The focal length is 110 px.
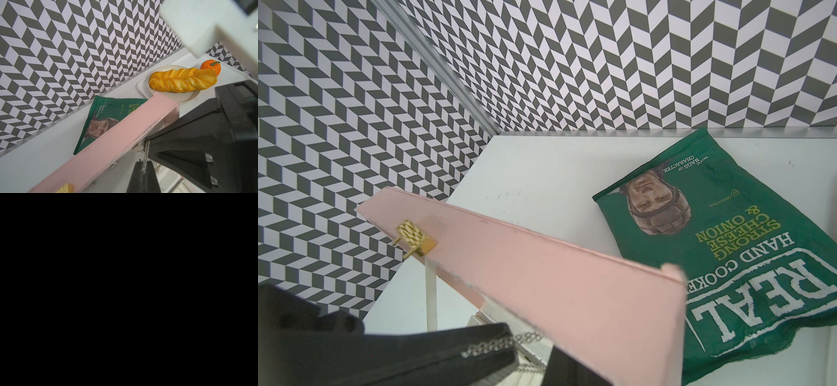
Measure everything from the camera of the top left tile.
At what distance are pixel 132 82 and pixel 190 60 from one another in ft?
0.976

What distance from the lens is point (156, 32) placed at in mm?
443

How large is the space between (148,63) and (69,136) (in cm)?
42.6

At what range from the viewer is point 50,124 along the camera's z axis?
1.335ft

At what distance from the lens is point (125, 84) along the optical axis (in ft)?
1.518

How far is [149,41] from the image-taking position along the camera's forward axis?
44.8cm

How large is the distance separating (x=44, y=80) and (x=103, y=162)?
33.6cm

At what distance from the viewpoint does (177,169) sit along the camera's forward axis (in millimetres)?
95

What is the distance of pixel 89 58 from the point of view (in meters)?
0.354

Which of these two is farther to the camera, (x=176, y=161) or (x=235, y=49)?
(x=176, y=161)

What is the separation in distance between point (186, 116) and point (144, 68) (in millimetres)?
449

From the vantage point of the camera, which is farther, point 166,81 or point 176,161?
point 166,81

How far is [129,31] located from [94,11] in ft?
0.394

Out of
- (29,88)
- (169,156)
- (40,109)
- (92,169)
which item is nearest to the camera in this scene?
(92,169)

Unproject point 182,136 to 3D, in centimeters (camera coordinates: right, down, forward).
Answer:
(4.0, 2.8, 7.7)

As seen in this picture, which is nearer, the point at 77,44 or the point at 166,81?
the point at 77,44

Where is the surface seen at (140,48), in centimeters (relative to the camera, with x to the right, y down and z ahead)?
(5.1, -17.9, 44.3)

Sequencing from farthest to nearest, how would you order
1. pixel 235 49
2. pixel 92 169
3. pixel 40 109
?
pixel 40 109, pixel 92 169, pixel 235 49

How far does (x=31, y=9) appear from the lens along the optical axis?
0.241 metres

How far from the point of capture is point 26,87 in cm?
30.9

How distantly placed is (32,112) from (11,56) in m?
0.162

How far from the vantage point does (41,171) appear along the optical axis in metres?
0.311

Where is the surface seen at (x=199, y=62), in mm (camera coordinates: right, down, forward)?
(331, -150, 490)
